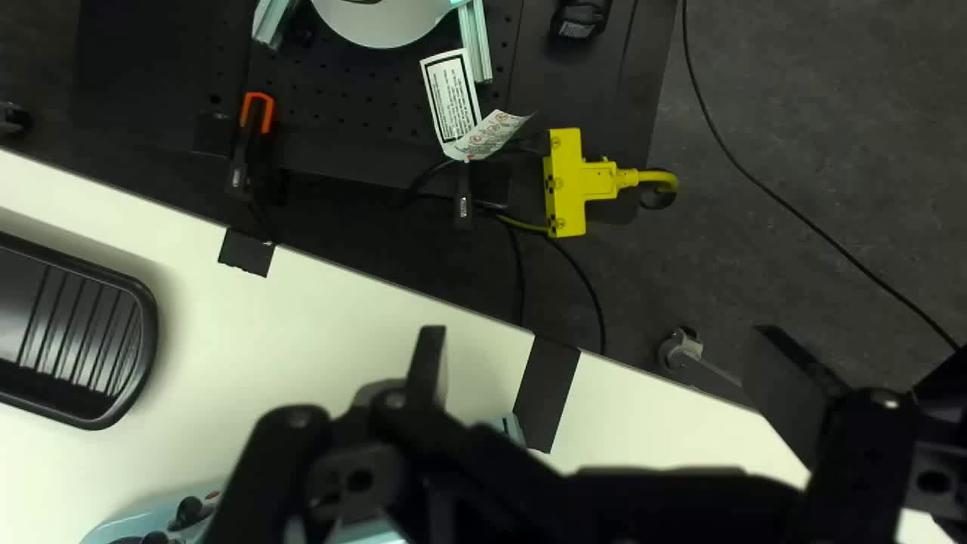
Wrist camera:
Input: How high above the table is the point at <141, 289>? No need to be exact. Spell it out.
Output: Twenty-four millimetres
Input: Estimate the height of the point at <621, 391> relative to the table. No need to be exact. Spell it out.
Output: Zero millimetres
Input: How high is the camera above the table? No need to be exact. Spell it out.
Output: Five hundred fifty-seven millimetres
